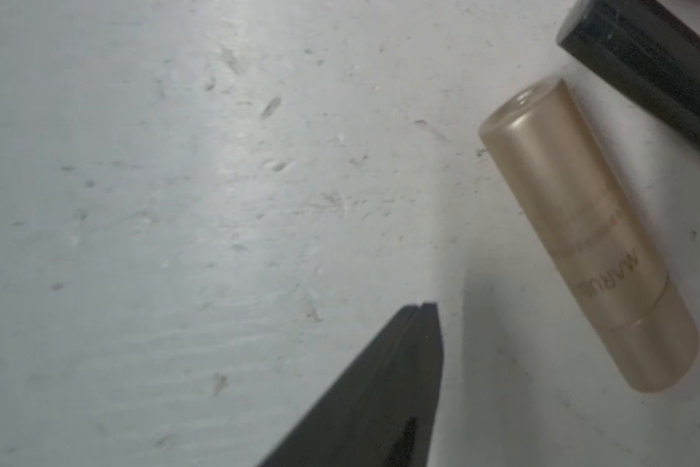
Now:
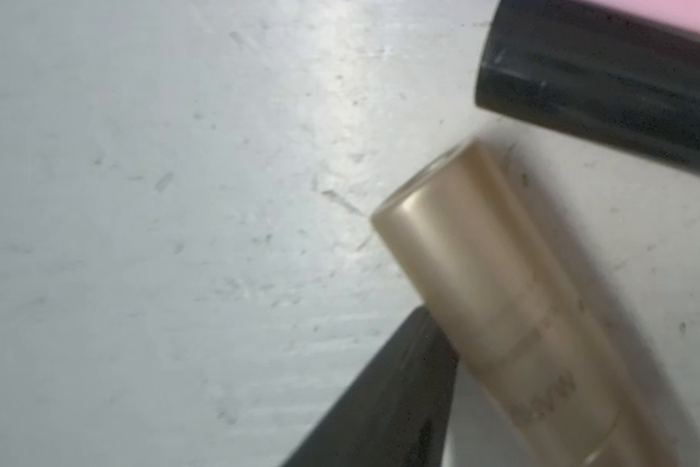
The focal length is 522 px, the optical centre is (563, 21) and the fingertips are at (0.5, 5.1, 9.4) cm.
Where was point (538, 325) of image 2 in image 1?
[607, 221]
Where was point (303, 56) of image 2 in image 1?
[406, 5]
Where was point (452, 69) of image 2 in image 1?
[531, 24]
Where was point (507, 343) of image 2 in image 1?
[585, 233]
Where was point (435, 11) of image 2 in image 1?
out of view
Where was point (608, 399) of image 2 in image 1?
[658, 276]
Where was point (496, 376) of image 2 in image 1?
[572, 257]
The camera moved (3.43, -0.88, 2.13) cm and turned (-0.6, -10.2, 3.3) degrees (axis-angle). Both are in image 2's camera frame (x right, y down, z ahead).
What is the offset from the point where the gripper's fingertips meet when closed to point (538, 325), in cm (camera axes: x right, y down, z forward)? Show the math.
Match in image 1: (607, 221)
Lens distortion: small
Corrected for the turn = (607, 221) rotated by (0.6, 10.2, -3.3) degrees = (714, 216)
Shift in x = 714 − 538 = 176 px
Pixels from centre = 714 − 563 = 151 px
Depth = (focal length × move right − pixels from centre × move ahead) ÷ shift = (522 × 3.43 − 151 × 2.13) ÷ 176 = (1790.46 − 321.63) ÷ 176 = 1468.83 ÷ 176 = 8.3 cm
Right of the camera ≈ -0.4 cm
Down from the camera ≈ 4.5 cm
Offset = (right, down, depth) − fingertips = (-0.4, 4.5, 8.3) − (0.5, 5.1, 9.4) = (-0.9, -0.6, -1.1) cm
Would closing now pinch that exact spot? yes
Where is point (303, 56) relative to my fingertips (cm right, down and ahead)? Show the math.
Match in image 1: (406, 5)
Lens distortion: small
Corrected for the turn = (406, 5) rotated by (0.6, 10.2, -3.3) degrees = (502, 6)
Shift in x = 502 − 303 = 199 px
Pixels from centre = 502 − 563 = -61 px
Depth = (focal length × move right − pixels from centre × move ahead) ÷ shift = (522 × 3.43 − (-61) × 2.13) ÷ 199 = (1790.46 − (-129.93)) ÷ 199 = 1920.39 ÷ 199 = 9.7 cm
Right of the camera = (x − centre x) × depth ÷ focal length = (303 − 563) × 9.7 ÷ 522 = -4.8 cm
Down from the camera = (y − centre y) × depth ÷ focal length = (56 − 21) × 9.7 ÷ 522 = 0.7 cm
Offset = (right, down, depth) − fingertips = (-4.8, 0.7, 9.7) − (0.5, 5.1, 9.4) = (-5.3, -4.4, 0.3) cm
Would closing now pinch that exact spot? no
